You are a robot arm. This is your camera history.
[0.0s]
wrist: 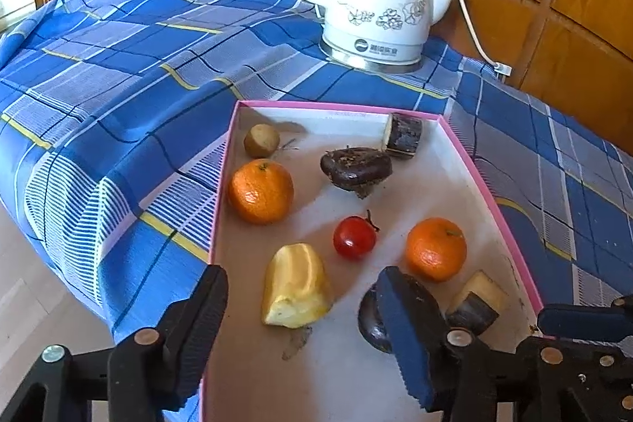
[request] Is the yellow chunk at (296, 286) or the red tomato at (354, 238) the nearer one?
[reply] the yellow chunk
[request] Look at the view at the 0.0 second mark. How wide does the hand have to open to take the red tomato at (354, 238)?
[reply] ~29 millimetres
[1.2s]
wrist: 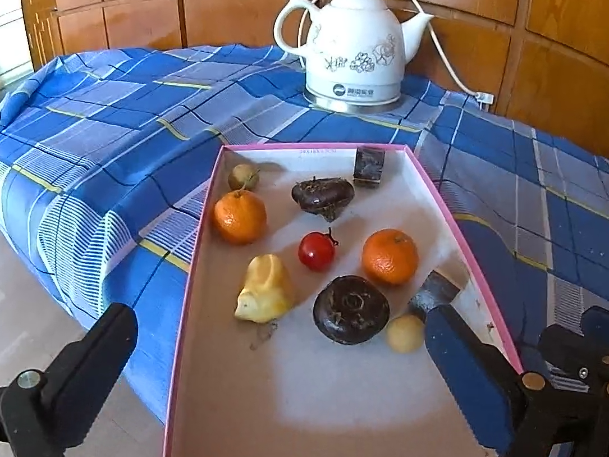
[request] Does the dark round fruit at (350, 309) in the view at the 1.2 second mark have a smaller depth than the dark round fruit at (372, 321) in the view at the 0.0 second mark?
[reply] no
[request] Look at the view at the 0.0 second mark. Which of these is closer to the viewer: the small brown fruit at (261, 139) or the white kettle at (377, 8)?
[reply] the small brown fruit
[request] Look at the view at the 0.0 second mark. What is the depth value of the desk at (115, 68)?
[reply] ~375 millimetres
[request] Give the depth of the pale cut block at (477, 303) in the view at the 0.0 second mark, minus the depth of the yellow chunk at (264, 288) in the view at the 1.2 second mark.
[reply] -40 millimetres
